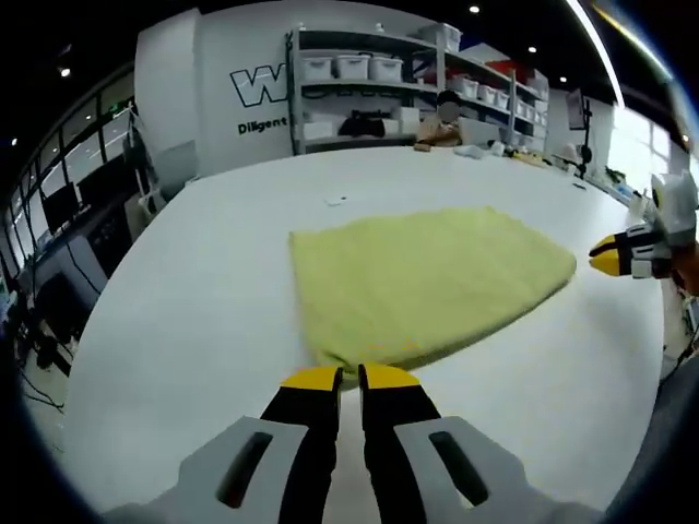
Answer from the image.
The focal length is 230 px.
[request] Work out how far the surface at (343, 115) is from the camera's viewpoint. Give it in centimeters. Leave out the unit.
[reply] 224.3
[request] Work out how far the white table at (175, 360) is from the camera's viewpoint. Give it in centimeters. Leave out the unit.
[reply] 14.7
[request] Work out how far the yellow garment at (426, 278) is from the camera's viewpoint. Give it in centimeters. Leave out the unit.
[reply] 22.2
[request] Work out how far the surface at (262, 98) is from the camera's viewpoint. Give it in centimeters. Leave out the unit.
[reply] 182.0
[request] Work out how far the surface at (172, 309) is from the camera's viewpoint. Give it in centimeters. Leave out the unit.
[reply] 19.7
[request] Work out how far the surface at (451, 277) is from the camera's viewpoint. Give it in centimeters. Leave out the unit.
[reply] 22.2
